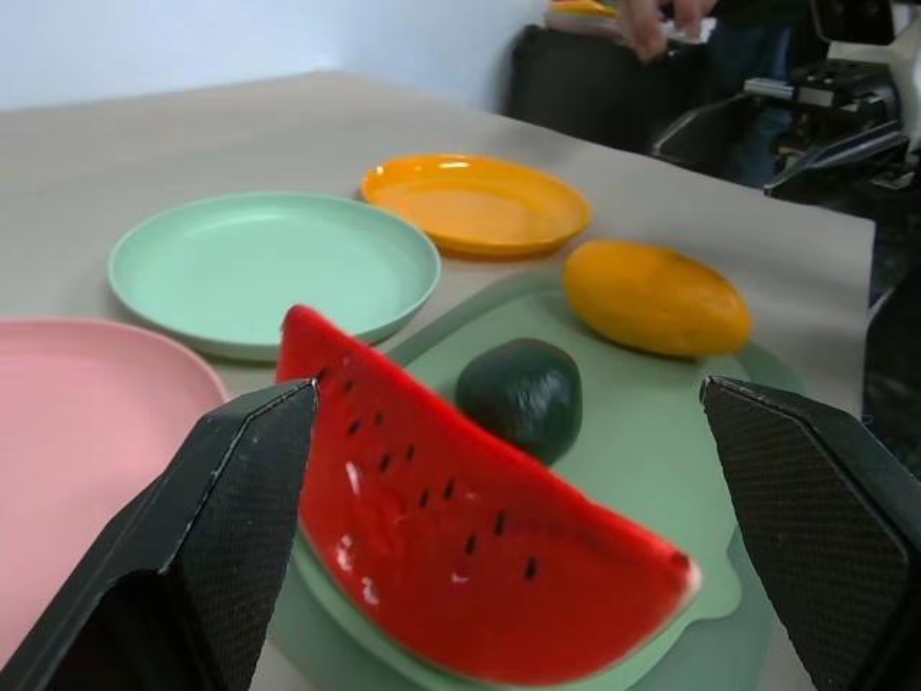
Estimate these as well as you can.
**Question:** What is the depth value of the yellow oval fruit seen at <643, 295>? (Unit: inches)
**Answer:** 12.1

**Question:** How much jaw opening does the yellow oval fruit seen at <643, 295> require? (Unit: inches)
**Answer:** 2.3

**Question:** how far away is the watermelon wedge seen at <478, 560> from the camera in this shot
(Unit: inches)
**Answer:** 6.1

